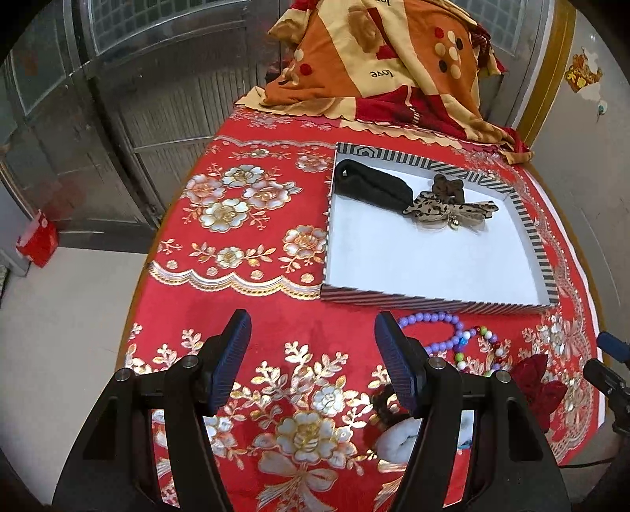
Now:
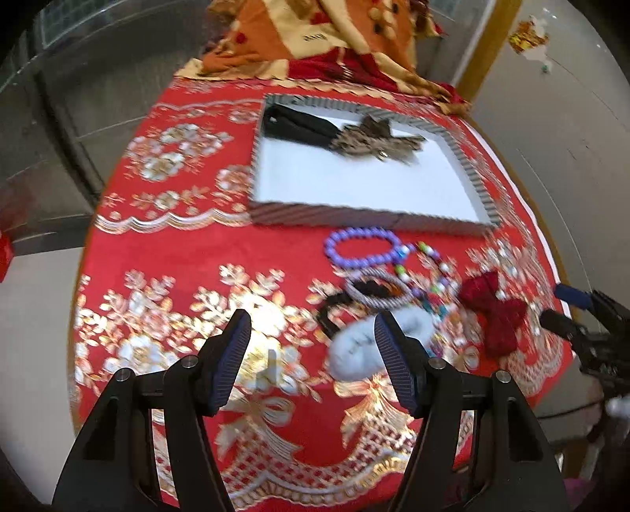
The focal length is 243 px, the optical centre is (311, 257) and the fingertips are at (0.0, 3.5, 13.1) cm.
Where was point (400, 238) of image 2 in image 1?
[463, 322]
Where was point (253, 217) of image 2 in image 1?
[324, 295]
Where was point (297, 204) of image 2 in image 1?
[371, 292]
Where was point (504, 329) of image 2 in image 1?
[542, 411]
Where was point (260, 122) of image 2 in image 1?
[332, 177]
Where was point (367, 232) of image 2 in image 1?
[434, 317]
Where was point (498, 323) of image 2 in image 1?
[538, 406]
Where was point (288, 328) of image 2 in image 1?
[345, 410]
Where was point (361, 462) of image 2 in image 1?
out of view
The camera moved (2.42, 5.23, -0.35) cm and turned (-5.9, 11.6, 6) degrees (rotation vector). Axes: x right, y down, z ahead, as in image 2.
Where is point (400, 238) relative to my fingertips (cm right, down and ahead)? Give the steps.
Same point in image 1: (463, 322)
Lens distortion: too large to triangulate
Depth by eye ≈ 26.3 cm
Right of the camera ≈ 10.1 cm
Down from the camera ≈ -2.2 cm
From the fingertips = (right, down, depth) - fingertips = (10.1, -2.2, 26.3) - (0.0, 3.5, 13.1) = (10.1, -5.7, 13.2) cm
Between the fingers? no
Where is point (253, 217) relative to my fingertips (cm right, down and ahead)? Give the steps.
Same point in image 1: (324, 295)
Lens distortion: small
Corrected for the turn = (324, 295) rotated by (5.9, -11.6, -6) degrees = (277, 271)
Parallax in y = 271 - 217 = 54 px
Pixels from centre = 271 - 257 = 14 px
Depth = (focal length · move down - pixels from centre · move ahead) / parallax = (243 · 5.23 - 14 · (-0.35)) / 54 = (1270.89 - (-4.9)) / 54 = 1275.79 / 54 = 23.6 cm
Right of the camera ≈ -5.8 cm
Down from the camera ≈ -4.0 cm
From the fingertips = (right, down, depth) - fingertips = (-5.8, -4.0, 23.6) - (0.0, 3.5, 13.1) = (-5.8, -7.5, 10.5) cm
Between the fingers? no
